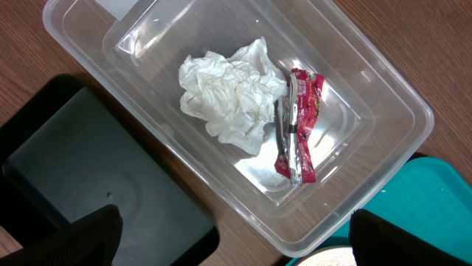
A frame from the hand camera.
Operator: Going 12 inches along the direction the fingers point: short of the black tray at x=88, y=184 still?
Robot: no
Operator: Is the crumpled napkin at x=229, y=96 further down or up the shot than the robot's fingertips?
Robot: up
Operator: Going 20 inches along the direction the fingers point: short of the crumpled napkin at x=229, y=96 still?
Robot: no
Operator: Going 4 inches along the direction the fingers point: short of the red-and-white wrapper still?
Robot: yes
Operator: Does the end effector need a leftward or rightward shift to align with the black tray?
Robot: left
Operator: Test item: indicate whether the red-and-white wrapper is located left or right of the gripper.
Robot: right
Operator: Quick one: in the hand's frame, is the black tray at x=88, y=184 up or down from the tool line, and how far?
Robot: 5.0 inches down
